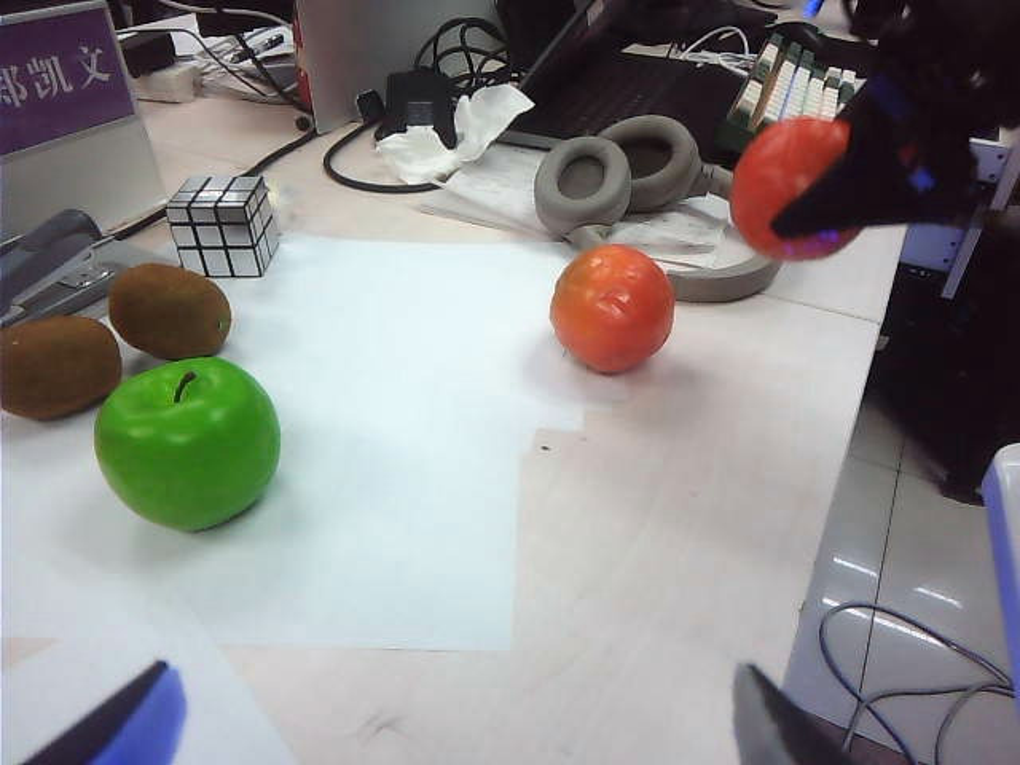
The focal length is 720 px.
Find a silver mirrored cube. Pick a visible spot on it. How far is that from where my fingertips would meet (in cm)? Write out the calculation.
Where the fingertips would meet: pixel (453, 674), depth ≈ 9.5 cm
Silver mirrored cube: pixel (225, 230), depth ≈ 53.3 cm
Forward = object depth − fingertip depth = 53.3 − 9.5 = 43.8 cm
Right of the fingertips ≈ -21.0 cm
Down from the fingertips ≈ -15.1 cm
Total distance = √(forward² + right² + down²) = √(43.8² + (-21.0)² + (-15.1)²) = 50.9 cm
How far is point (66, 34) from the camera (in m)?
0.528
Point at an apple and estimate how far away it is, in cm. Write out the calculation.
Pixel: (188, 429)
Edges: (162, 365), (216, 525)
Size in pixels = √((216 − 162)² + (525 − 365)²) = 169 px
Real size ≈ 8.1 cm
Depth = focal length × real size / size in pixels = 720 × 8.1 / 169 = 34.5 cm
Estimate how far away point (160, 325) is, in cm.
44.3
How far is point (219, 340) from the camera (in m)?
0.466
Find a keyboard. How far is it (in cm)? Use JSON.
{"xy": [788, 83], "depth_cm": 79.5}
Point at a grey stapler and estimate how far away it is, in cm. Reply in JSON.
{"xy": [58, 270], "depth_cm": 49.9}
